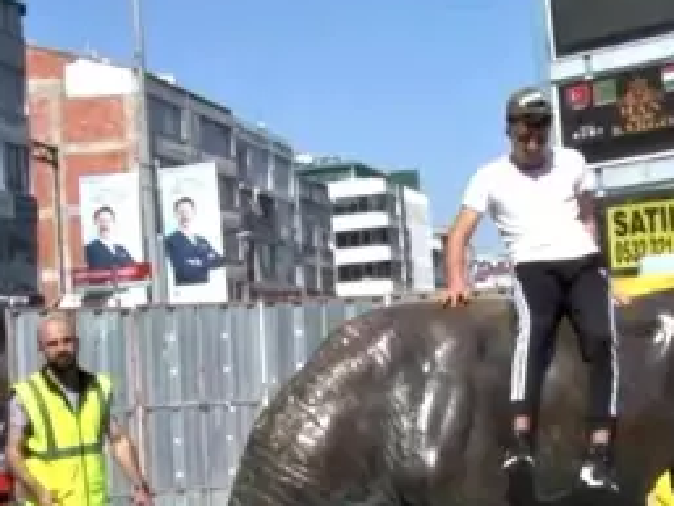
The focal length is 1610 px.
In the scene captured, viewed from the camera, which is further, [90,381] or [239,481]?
[90,381]

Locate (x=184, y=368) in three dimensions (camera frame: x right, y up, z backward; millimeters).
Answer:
(-1302, -989, -13769)

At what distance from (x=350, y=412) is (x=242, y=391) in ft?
23.9

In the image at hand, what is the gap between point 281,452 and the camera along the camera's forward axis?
661cm

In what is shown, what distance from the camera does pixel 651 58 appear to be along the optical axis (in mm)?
42601

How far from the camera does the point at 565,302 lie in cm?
691

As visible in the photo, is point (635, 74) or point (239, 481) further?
point (635, 74)

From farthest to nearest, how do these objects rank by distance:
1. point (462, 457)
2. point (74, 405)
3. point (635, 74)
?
point (635, 74), point (74, 405), point (462, 457)

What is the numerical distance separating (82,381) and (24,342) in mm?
4706

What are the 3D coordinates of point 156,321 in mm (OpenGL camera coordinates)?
(-1543, -583, -13734)

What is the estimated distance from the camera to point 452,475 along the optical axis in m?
6.60

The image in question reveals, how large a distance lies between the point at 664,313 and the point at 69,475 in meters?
3.18

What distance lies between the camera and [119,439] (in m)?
8.65

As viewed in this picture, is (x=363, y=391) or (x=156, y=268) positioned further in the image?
(x=156, y=268)

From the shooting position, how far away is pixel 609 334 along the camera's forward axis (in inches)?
272

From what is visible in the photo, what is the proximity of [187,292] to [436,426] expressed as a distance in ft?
117

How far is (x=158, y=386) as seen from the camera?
13677mm

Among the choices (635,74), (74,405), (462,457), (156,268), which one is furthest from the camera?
(635,74)

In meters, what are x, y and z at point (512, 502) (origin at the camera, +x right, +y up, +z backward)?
(0.73, -1.04, -6.69)

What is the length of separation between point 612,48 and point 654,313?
36.6 m

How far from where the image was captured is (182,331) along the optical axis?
45.2ft

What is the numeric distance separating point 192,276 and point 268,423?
3370 cm

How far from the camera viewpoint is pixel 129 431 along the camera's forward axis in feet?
44.5
